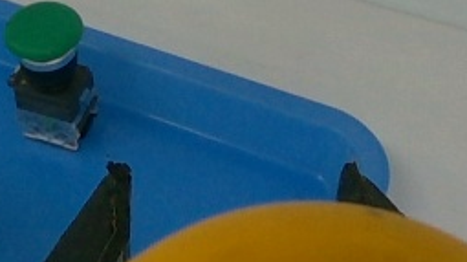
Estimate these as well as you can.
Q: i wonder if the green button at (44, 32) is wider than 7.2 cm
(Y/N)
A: N
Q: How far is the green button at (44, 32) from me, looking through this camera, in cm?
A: approx. 34.7 cm
